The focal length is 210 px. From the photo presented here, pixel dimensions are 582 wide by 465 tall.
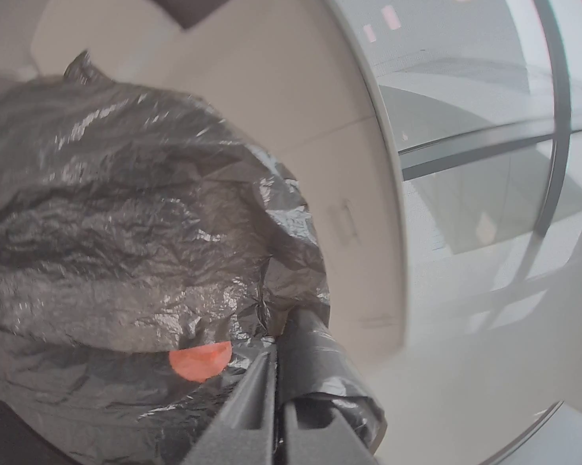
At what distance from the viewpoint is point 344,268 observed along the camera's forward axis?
0.65 m

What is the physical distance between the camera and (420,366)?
2.897 feet

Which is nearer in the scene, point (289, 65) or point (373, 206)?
point (289, 65)

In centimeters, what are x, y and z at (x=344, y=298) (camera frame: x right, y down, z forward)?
(21.2, 25.2, 76.4)

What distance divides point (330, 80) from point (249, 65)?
0.487 ft

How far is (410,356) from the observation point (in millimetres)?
949

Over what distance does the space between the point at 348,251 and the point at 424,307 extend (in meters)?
0.94

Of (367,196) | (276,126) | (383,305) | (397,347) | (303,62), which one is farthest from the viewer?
(397,347)

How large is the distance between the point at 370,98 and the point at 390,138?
0.09 metres

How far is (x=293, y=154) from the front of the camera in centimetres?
42.3

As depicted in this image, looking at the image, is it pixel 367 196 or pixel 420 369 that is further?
pixel 420 369

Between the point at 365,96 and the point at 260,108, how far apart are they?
0.647 ft

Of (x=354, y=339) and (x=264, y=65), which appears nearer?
(x=264, y=65)

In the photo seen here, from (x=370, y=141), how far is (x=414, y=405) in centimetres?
121.2

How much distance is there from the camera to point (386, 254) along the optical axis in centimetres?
57.2

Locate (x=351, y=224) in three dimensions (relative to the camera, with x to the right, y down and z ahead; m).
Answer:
(0.156, -0.020, 0.525)

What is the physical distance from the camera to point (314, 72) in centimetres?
30.9

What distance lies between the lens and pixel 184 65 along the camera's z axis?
311 mm

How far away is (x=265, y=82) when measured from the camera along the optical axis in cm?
33.0

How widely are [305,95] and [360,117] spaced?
10.9 centimetres

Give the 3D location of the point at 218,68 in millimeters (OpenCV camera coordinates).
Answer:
(-130, -315, 315)

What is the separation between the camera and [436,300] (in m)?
1.11

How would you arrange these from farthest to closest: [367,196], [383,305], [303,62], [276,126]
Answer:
[383,305] > [367,196] > [276,126] > [303,62]
